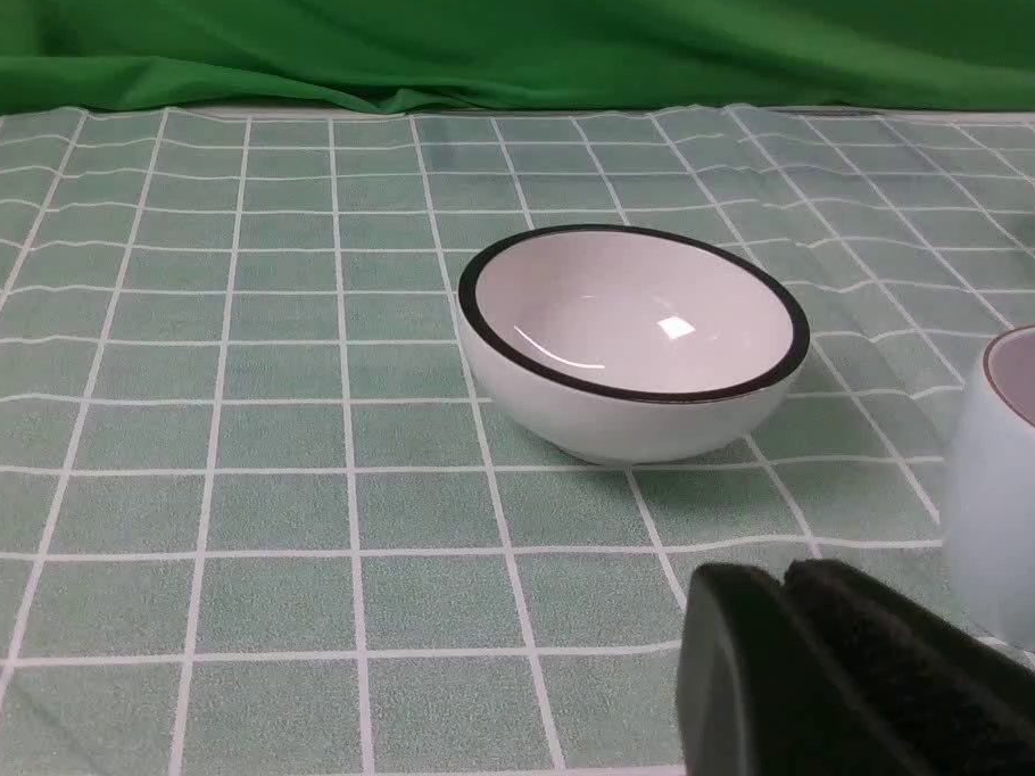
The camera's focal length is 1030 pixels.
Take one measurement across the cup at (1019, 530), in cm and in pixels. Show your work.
True span ~ 9.0 cm
Opposite edges: (1019, 328), (1019, 649)
Span in pixels = 649 - 328 = 321 px
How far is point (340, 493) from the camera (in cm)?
33.7
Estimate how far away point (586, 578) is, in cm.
30.9
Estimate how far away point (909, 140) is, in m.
0.601
